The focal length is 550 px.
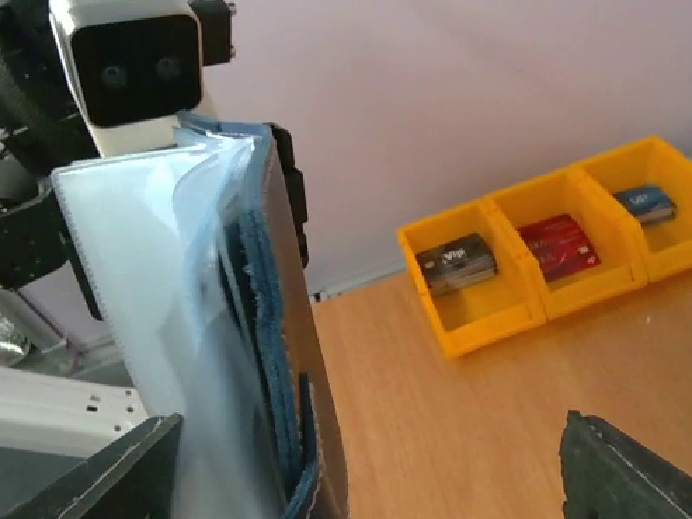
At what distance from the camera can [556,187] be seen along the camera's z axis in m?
0.702

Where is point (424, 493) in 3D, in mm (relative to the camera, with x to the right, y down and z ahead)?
(76, 226, 532)

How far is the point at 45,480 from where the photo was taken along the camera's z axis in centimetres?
67.4

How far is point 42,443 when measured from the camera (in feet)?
1.490

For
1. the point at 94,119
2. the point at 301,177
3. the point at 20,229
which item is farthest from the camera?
the point at 20,229

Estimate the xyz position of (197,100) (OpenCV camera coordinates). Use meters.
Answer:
(-0.055, -0.060, 0.208)

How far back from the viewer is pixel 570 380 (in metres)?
0.569

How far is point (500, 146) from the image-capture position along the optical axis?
741mm

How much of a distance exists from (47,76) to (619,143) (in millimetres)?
748

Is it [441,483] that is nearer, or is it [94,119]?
[94,119]

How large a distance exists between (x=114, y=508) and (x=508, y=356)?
0.584m

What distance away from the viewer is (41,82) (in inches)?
9.83

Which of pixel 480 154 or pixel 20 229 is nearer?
pixel 20 229

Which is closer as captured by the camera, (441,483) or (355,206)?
(441,483)

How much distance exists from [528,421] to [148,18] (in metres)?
0.510

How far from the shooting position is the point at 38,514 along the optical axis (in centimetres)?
6.3

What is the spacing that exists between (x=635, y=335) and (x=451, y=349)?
0.653 ft

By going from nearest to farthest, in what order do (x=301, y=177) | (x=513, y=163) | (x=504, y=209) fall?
1. (x=301, y=177)
2. (x=504, y=209)
3. (x=513, y=163)

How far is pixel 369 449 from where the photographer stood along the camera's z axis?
0.583 metres

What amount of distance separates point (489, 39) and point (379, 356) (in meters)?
0.402

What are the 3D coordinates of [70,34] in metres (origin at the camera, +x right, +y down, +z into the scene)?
(-0.084, -0.069, 0.169)

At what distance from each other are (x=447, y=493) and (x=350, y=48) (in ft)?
1.589

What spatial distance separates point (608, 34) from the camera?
0.665 meters
